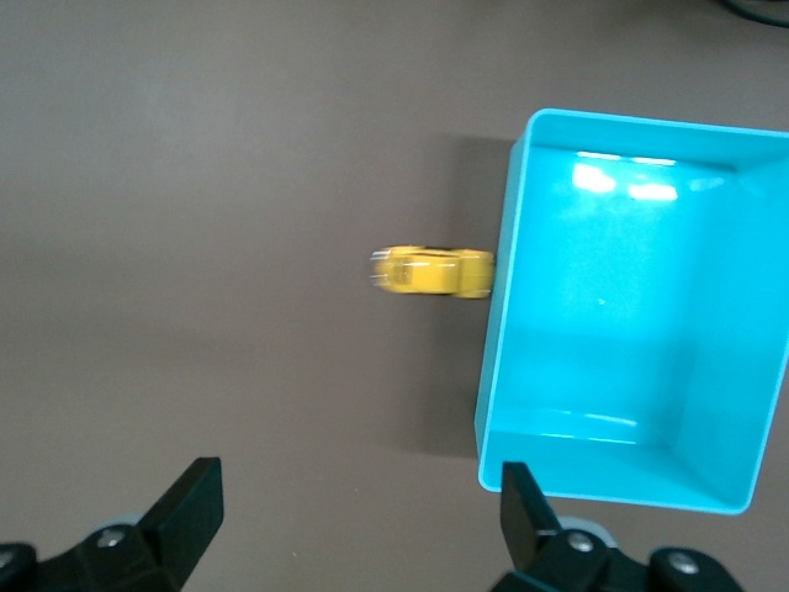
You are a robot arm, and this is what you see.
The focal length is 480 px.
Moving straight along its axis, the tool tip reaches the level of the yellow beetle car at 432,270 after 29.7 cm.
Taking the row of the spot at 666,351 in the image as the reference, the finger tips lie below it.
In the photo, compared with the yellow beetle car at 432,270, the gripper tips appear lower.
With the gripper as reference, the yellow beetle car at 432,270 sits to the right.
